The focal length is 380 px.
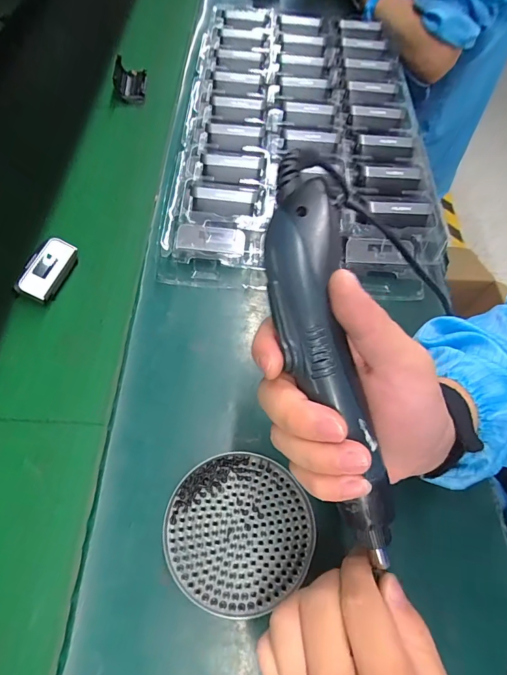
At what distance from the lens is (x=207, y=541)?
28.5 centimetres

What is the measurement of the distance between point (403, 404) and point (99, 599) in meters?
0.256

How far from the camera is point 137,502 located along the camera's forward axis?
0.306m

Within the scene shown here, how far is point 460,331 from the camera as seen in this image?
1.026 ft

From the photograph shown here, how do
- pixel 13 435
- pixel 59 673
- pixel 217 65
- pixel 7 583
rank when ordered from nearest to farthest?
pixel 59 673 < pixel 7 583 < pixel 13 435 < pixel 217 65

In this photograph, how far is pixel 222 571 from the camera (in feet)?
0.903

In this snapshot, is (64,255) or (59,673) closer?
(59,673)

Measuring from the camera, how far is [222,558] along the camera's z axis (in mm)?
279

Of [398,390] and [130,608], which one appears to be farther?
[130,608]

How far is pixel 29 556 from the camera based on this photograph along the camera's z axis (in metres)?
0.292

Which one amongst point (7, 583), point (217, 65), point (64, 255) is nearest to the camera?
point (7, 583)

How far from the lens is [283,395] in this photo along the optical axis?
8.10 inches

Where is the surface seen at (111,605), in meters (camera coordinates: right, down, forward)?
(-0.104, 0.197, 0.266)

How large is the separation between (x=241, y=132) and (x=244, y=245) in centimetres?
16.3

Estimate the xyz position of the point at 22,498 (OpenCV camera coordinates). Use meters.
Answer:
(-0.196, 0.137, 0.311)

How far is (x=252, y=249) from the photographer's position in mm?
421

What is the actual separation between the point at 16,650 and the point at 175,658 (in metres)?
0.119

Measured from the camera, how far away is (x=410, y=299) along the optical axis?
433mm

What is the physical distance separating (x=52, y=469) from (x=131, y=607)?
0.134 m

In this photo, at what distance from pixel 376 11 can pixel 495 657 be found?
0.892 m

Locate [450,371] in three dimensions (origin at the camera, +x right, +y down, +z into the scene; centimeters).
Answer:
(14.3, 2.6, 28.1)

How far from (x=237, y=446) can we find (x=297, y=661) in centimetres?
16.6

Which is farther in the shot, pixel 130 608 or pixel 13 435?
pixel 13 435
